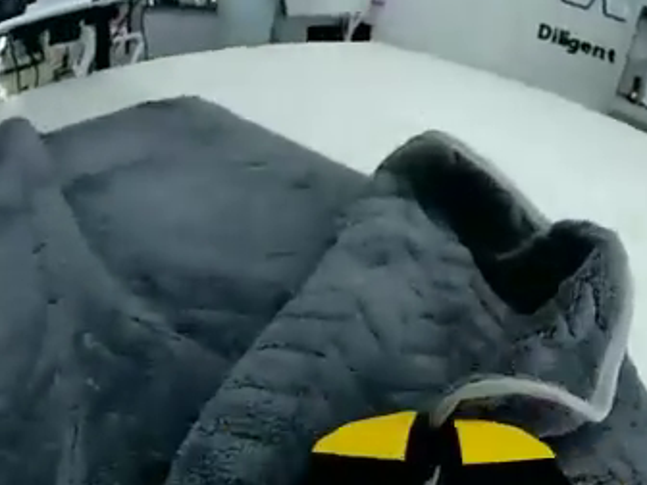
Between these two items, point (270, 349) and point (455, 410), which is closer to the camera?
point (455, 410)

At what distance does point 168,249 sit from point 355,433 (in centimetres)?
14.7

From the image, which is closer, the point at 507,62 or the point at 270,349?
the point at 270,349

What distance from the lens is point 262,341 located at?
0.14 m

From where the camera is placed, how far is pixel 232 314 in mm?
173

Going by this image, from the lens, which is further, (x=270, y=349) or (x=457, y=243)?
(x=457, y=243)

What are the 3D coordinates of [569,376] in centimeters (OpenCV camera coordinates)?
(7.5, 4.4, 10.6)

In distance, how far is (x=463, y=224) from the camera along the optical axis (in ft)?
0.63

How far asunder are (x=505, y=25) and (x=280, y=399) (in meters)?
2.70

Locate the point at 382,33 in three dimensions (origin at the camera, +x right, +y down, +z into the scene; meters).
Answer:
(0.342, -1.425, 2.504)

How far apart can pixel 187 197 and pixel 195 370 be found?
0.13 metres

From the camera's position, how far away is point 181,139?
1.071ft

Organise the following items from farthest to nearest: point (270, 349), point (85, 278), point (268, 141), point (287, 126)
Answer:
point (287, 126) → point (268, 141) → point (85, 278) → point (270, 349)

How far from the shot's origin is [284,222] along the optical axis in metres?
0.23

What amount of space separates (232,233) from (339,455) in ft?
0.51

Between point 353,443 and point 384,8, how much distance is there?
2861 mm

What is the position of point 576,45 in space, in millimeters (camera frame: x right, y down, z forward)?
(1477, -1227, 1910)

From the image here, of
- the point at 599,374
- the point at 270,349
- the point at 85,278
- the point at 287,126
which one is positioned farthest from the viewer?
the point at 287,126

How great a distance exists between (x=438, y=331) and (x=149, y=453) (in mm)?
118

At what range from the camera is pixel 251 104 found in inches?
17.62

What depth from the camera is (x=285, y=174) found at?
278 millimetres

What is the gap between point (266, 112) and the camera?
428 mm

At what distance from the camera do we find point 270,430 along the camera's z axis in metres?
0.11
